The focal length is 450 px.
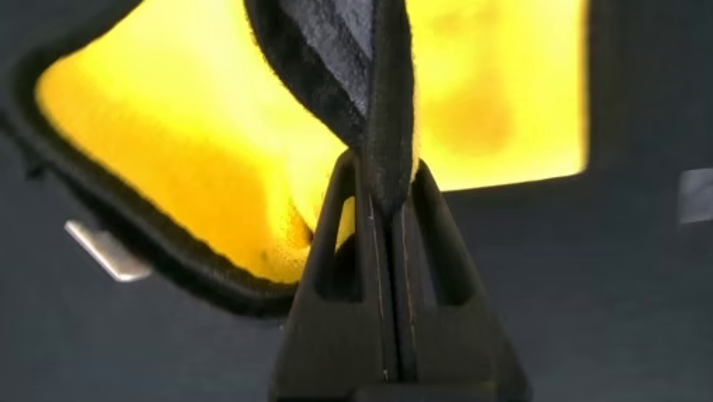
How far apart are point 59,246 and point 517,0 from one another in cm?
29.0

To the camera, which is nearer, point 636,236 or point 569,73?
point 569,73

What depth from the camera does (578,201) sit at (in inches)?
9.06

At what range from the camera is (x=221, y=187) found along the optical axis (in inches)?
10.09

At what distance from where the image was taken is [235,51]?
226mm

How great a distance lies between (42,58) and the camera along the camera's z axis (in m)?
0.231

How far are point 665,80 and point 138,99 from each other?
10.24 inches

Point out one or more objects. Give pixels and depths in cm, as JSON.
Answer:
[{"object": "yellow towel", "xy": [176, 139], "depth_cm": 25.2}]

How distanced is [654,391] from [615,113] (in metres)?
0.173

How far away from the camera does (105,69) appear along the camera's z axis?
24.0 cm

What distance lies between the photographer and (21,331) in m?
0.309

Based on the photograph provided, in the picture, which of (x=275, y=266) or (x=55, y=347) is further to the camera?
(x=55, y=347)

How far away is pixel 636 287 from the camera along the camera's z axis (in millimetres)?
246

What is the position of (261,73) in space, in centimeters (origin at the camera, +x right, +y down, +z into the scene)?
(-4.8, -6.5, 22.9)

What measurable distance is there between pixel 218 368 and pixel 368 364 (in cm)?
25.7

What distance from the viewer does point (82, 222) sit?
0.873 feet

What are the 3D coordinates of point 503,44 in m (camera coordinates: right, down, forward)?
(0.063, -0.068, 0.200)
